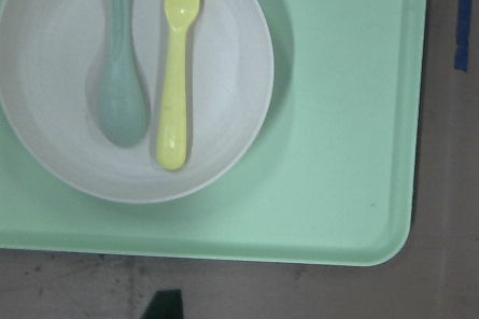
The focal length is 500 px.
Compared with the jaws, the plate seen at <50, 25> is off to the left.
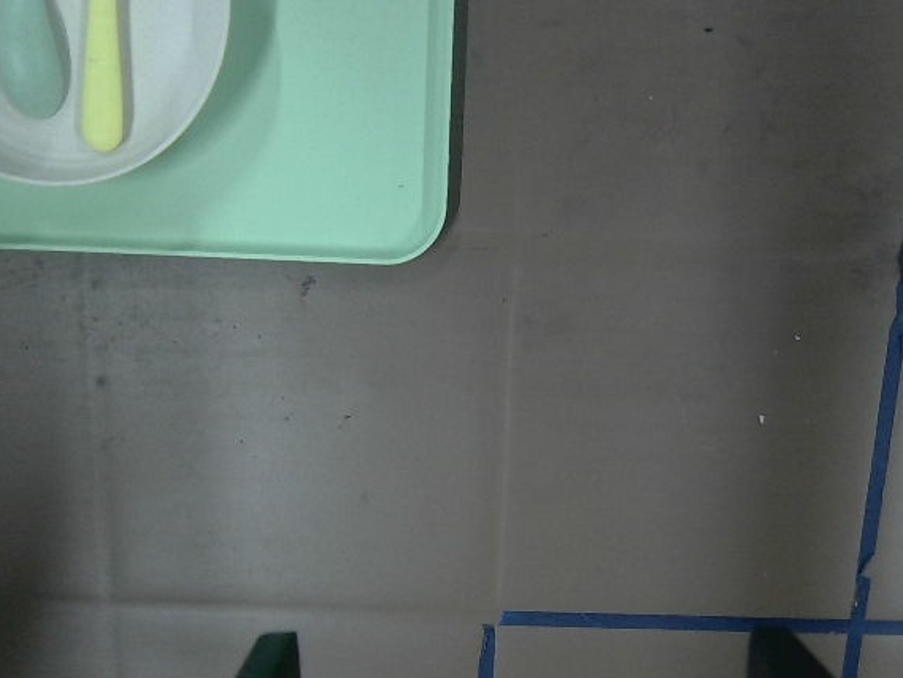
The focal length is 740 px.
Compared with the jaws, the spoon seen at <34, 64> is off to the left.
